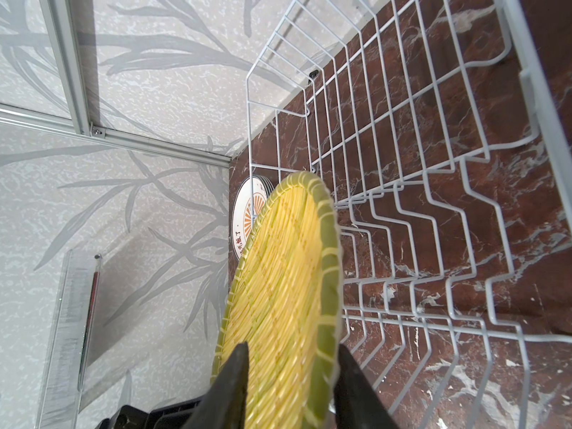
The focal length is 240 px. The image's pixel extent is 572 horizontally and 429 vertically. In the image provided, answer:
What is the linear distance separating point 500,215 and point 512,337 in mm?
96

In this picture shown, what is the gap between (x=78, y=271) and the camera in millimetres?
523

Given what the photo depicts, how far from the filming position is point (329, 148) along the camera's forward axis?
0.411 m

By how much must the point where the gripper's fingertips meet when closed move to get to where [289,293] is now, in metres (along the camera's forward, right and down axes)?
(0.040, 0.001, -0.010)

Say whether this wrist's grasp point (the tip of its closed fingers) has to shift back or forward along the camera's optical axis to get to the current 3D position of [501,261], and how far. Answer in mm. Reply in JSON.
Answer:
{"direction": "forward", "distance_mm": 119}

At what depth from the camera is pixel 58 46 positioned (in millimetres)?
389

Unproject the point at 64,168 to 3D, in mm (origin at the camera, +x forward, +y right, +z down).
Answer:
(631, -576, -110)

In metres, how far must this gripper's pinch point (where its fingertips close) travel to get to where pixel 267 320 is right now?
0.057

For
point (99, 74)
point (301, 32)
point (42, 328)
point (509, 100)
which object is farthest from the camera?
point (42, 328)

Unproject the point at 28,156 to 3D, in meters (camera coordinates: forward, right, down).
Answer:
(0.597, -0.632, -0.132)

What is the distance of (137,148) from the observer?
718 millimetres

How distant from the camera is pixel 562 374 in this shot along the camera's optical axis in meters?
0.179

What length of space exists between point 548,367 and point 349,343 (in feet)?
0.674

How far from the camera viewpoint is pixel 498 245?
21.7cm

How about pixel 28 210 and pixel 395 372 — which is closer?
pixel 395 372

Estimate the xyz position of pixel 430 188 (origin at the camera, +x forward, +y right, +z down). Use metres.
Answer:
(0.268, 0.162, -0.027)

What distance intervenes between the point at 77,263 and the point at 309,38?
25.08 inches

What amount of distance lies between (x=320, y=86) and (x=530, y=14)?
0.285 metres

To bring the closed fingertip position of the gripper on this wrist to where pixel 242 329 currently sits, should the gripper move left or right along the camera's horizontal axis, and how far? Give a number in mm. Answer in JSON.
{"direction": "left", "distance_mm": 33}

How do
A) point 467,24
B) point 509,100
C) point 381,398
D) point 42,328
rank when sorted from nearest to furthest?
point 509,100
point 467,24
point 381,398
point 42,328

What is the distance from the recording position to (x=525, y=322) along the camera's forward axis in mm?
198

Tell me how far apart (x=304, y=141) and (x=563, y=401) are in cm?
43.0

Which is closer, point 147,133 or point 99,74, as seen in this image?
point 99,74

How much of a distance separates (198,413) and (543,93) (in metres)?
0.193

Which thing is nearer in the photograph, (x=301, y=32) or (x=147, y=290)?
(x=301, y=32)

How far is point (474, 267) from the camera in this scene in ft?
0.685

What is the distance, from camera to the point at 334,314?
0.245 ft
